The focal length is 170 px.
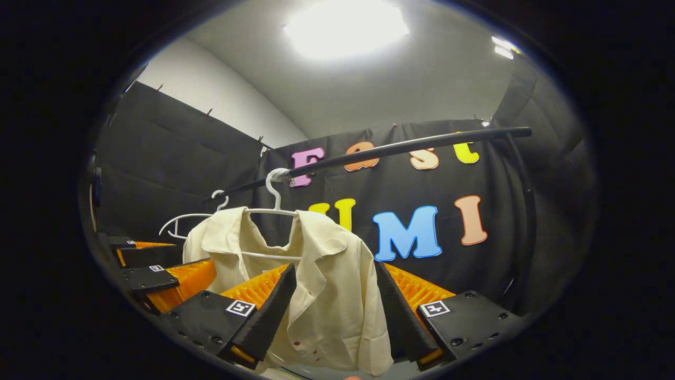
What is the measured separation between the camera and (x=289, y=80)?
1862mm

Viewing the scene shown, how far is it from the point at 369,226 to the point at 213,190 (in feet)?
3.31

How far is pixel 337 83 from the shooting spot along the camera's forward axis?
1943 millimetres

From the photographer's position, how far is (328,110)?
249.1 cm

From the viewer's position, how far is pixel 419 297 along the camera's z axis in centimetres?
7.8

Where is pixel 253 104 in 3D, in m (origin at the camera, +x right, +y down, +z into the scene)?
(-1.311, -1.553, 2.008)

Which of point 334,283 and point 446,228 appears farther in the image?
point 446,228

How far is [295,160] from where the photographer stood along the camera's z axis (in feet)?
4.01

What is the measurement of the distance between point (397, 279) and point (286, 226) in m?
1.01

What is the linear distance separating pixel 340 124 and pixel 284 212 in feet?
9.63

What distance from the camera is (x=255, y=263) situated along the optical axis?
0.27 meters

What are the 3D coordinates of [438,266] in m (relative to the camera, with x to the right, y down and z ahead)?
(0.493, 0.408, 0.661)

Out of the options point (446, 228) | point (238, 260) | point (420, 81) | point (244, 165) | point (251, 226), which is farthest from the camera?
point (420, 81)

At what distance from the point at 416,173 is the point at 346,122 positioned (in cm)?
232.8

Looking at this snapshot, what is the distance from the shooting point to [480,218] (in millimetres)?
654

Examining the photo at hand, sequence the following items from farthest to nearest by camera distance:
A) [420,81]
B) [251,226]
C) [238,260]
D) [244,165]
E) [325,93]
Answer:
[325,93] → [420,81] → [244,165] → [251,226] → [238,260]

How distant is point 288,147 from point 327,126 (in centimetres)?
189.4

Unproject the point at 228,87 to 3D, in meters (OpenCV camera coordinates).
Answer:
(-1.545, -1.696, 1.520)

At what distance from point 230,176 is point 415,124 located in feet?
4.53

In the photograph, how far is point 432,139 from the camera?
19.2 centimetres

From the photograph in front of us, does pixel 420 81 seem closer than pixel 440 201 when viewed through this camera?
No

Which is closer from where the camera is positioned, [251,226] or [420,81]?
[251,226]

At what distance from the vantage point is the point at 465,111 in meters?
1.97
